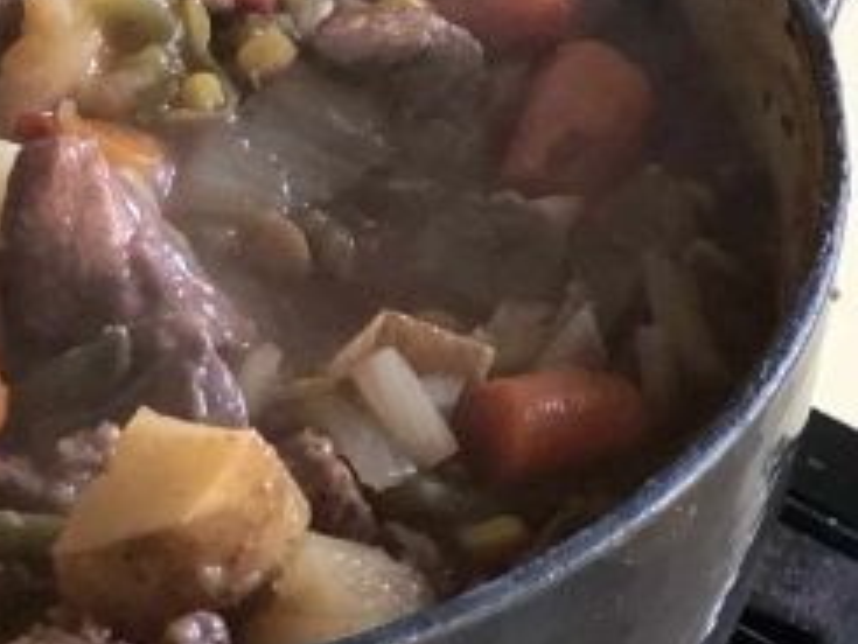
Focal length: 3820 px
* **distance from camera to the spot at pixel column 754, row 57:** 639 millimeters.
* **distance camera to the beef chunk at column 113, row 281:** 592 millimeters.
* **the carrot slice at column 548, row 425 z distance from camera:** 593 millimeters.
